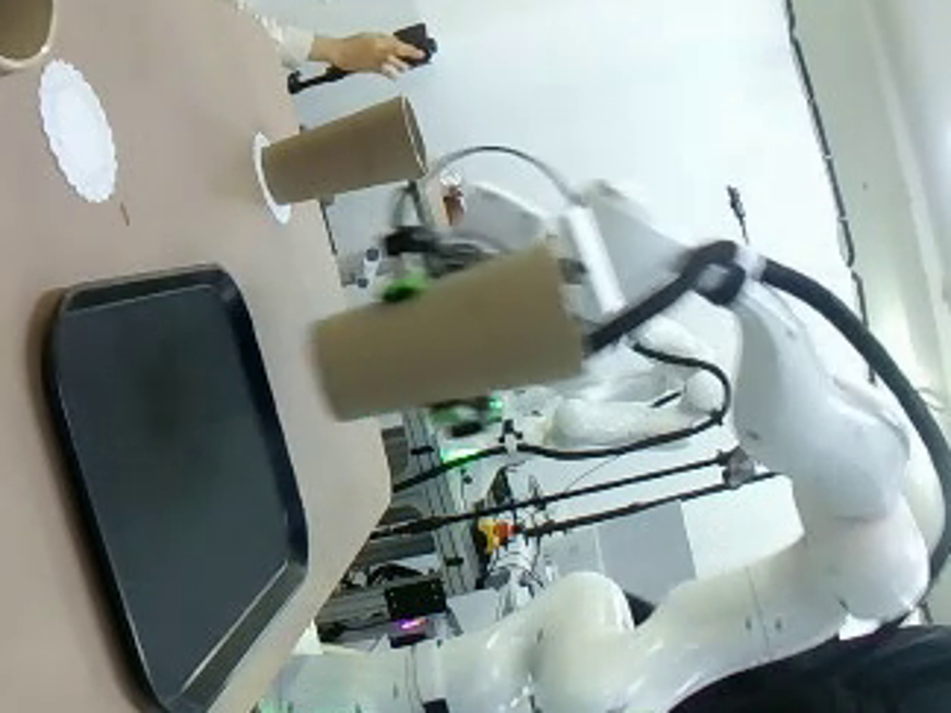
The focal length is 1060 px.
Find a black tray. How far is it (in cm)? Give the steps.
Position in the image: (177, 488)
Edges: (125, 279), (233, 669)
Size in pixels = √((233 - 125)² + (669 - 279)²) = 405 px
Actual size ≈ 26.3 cm
Depth = focal length · actual size / size in pixels = 1060 · 26.3 / 405 = 68.8 cm
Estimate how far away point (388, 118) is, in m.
1.02
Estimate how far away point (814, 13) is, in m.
3.81
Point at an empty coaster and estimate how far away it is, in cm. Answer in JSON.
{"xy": [77, 130], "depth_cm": 66.4}
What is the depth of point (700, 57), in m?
3.23
